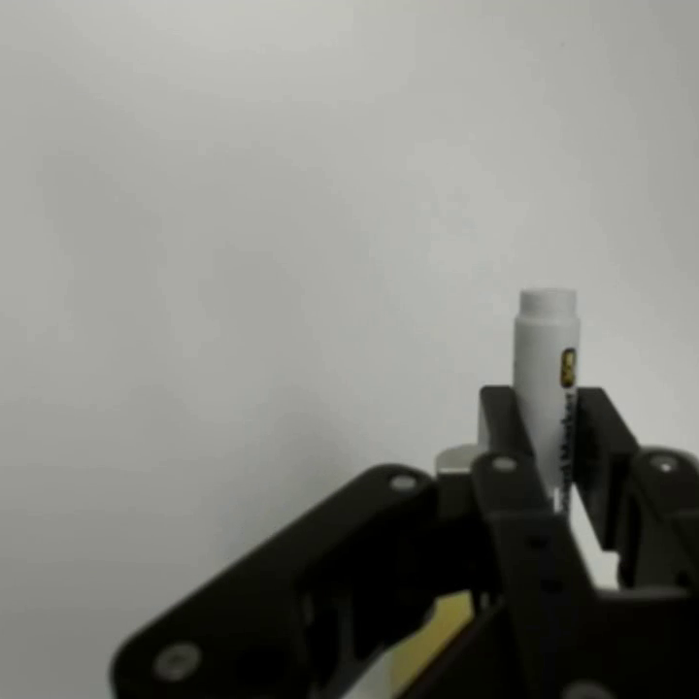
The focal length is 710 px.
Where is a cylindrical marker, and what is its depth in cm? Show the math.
Position in the image: (547, 321)
Edges: (517, 399), (576, 401)
Apparent size = √((576 − 517)² + (401 − 399)²) = 59 px
Physical size ≈ 1.3 cm
Depth = focal length × physical size ÷ apparent size = 710 × 1.3 ÷ 59 = 15.6 cm
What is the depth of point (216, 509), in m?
0.324
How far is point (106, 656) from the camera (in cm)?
31.3
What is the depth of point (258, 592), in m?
0.094
